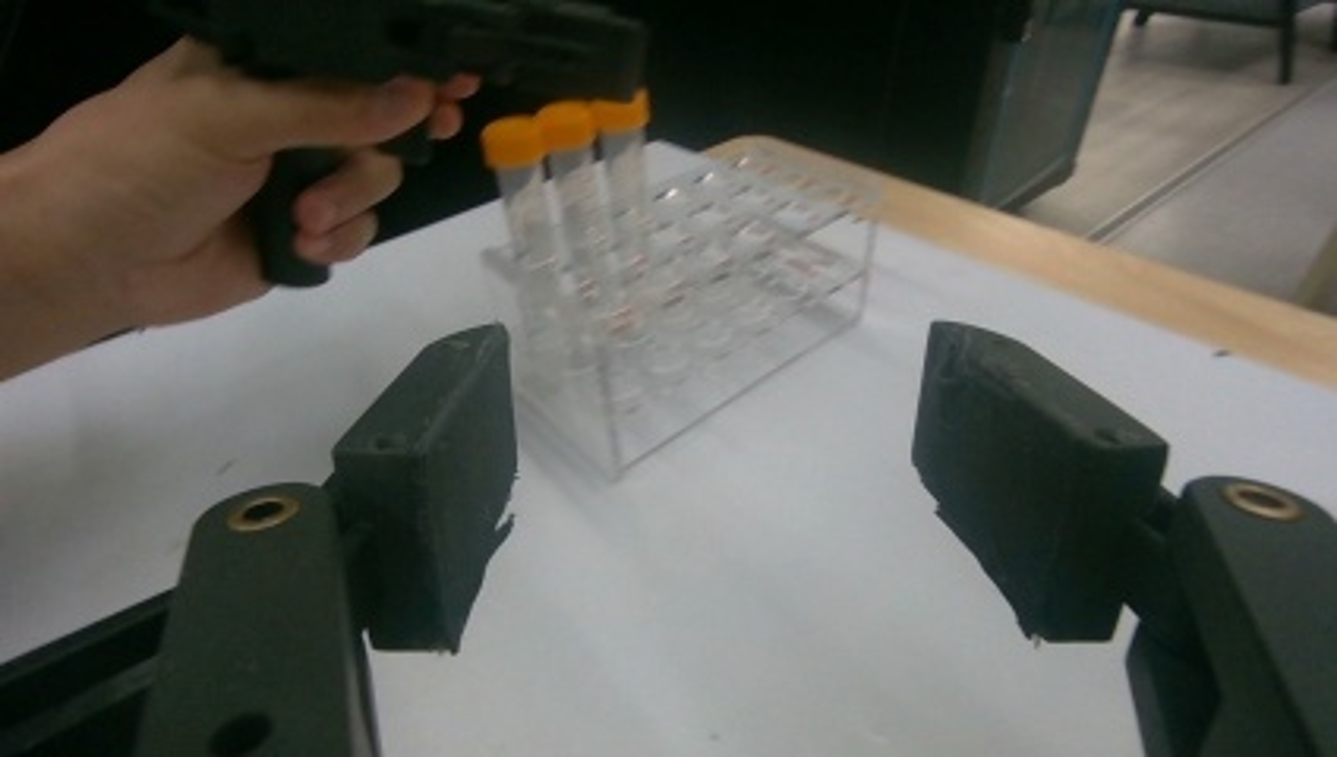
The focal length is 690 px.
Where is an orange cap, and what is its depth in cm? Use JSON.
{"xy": [512, 137], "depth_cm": 23.8}
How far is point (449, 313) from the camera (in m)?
0.375
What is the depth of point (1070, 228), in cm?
177.9
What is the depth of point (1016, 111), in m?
1.473
